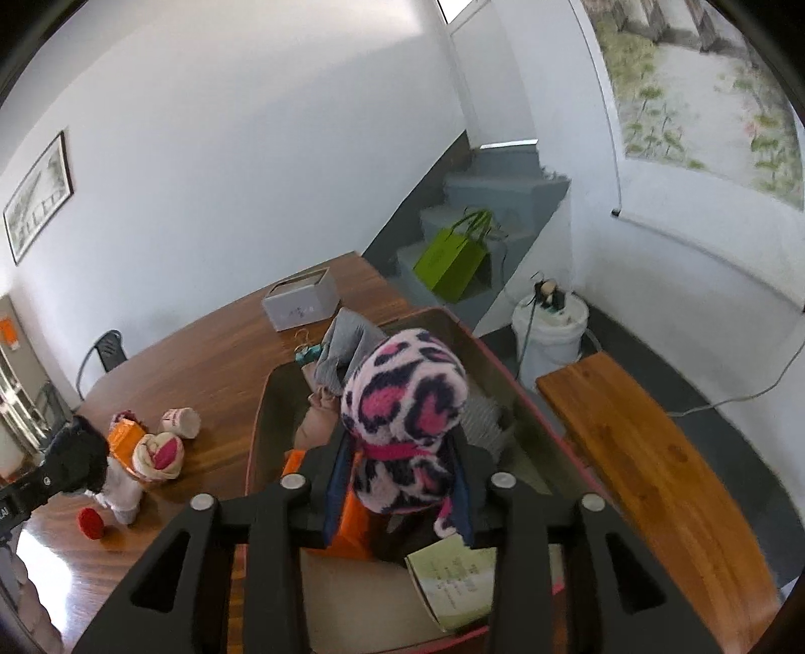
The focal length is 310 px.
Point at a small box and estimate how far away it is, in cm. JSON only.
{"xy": [453, 573], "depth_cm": 11.0}
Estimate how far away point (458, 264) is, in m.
1.10
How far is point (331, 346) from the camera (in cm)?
23.6
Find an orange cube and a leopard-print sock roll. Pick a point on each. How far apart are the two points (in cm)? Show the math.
Orange cube: at (352, 527), depth ≈ 14.0 cm
Leopard-print sock roll: at (403, 418), depth ≈ 8.6 cm
Gap in the image plane ≈ 7.9 cm
Depth gap = 14.0 - 8.6 = 5.4 cm
Straight-line distance = sqrt(gap in the image plane^2 + depth gap^2) = sqrt(7.9^2 + 5.4^2) = 9.6 cm
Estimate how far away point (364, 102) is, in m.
1.43
